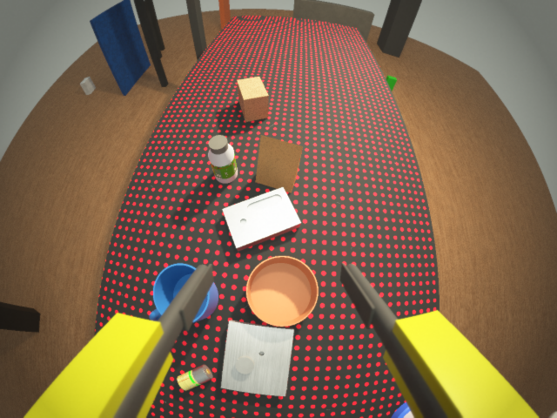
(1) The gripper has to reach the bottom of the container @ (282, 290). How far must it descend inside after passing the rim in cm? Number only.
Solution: 3.6
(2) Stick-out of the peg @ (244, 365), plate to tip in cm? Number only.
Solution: 1.1
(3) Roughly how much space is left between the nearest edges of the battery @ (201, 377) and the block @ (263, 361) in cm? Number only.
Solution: 1.5
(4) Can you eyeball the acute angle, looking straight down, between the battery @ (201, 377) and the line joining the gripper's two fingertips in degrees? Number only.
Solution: 33
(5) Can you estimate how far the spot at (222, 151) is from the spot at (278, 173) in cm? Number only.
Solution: 10.4
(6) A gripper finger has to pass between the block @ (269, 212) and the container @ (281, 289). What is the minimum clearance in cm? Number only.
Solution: 3.7
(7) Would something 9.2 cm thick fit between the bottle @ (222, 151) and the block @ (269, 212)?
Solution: No
